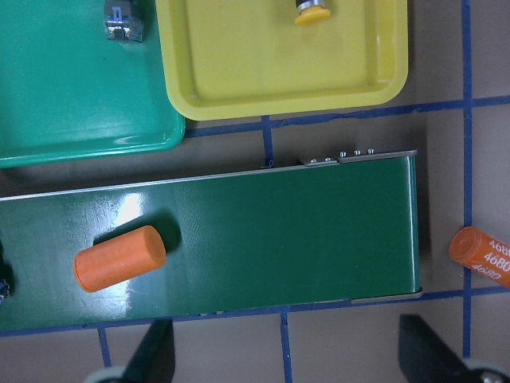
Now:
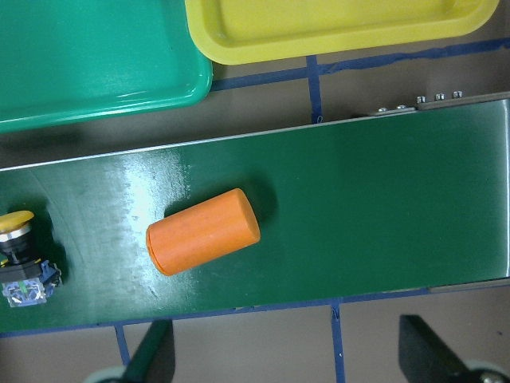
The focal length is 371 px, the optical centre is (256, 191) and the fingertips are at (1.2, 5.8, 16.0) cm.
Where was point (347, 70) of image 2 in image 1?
[293, 125]
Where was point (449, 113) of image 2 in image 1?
[362, 166]
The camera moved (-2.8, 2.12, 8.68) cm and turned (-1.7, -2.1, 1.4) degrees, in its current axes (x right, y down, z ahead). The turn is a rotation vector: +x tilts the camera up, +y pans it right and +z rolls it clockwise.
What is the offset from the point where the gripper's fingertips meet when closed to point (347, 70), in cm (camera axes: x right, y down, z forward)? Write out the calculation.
Match in image 1: (293, 125)
Lens distortion: small
Corrected for the turn = (293, 125) rotated by (1.7, 2.1, -1.4) degrees = (305, 112)
Disparity in x = 305 − 347 = -42 px
Pixels from centre = 305 − 256 = 49 px
Depth = (focal length × move right − pixels from centre × move ahead) / disparity = (371 × (-2.8) − 49 × 8.68) / (-42) = (-1038.8 − 425.32) / (-42) = -1464.12 / (-42) = 34.9 cm
Right of the camera = (x − centre x) × depth / focal length = (347 − 256) × 34.9 / 371 = 8.6 cm
Down from the camera = (y − centre y) × depth / focal length = (70 − 191) × 34.9 / 371 = -11.4 cm
Offset = (right, down, depth) − fingertips = (8.6, -11.4, 34.9) − (1.2, 5.8, 16.0) = (7.4, -17.2, 18.9) cm
Would closing now pinch that exact spot? no
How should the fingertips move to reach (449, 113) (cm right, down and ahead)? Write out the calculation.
Match in image 1: (362, 166)
Lens distortion: small
Corrected for the turn = (362, 166) rotated by (1.7, 2.1, -1.4) degrees = (376, 152)
Disparity in x = 376 − 449 = -73 px
Pixels from centre = 376 − 256 = 120 px
Depth = (focal length × move right − pixels from centre × move ahead) / disparity = (371 × (-2.8) − 120 × 8.68) / (-73) = (-1038.8 − 1041.6) / (-73) = -2080.4 / (-73) = 28.5 cm
Right of the camera = (x − centre x) × depth / focal length = (449 − 256) × 28.5 / 371 = 14.8 cm
Down from the camera = (y − centre y) × depth / focal length = (113 − 191) × 28.5 / 371 = -6.0 cm
Offset = (right, down, depth) − fingertips = (14.8, -6.0, 28.5) − (1.2, 5.8, 16.0) = (13.6, -11.8, 12.5) cm
Would closing now pinch that exact spot? no
